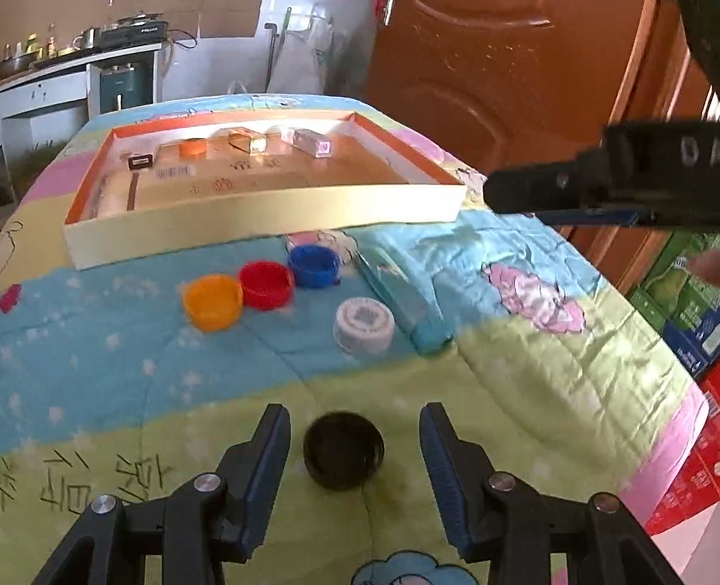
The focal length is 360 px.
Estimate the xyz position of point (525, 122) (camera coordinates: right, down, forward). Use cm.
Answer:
(32.7, -34.4, 61.4)

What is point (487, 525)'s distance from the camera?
0.213 ft

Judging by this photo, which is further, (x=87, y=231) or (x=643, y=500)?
(x=87, y=231)

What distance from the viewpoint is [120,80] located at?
1.19 metres

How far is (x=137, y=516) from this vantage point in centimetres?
6.2

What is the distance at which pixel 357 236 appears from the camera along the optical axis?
25.2 cm

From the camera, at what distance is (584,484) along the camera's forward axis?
13.2cm

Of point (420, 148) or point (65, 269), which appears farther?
point (420, 148)

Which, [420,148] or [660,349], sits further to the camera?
[420,148]

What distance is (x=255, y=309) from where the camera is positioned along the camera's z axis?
0.18 m

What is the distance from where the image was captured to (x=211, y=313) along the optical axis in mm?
166

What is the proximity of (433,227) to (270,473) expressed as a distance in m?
0.23

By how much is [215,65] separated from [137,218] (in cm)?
202.7

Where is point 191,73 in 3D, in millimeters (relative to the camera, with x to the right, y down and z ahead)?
(-920, -1237, 1588)

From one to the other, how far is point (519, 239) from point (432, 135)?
663mm

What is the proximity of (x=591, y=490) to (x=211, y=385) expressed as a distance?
0.614ft

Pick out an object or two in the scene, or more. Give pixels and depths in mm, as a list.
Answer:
- round black cap (343, 450): 127 mm
- cartoon quilt (538, 354): 194 mm

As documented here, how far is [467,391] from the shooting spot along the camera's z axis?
0.17 metres
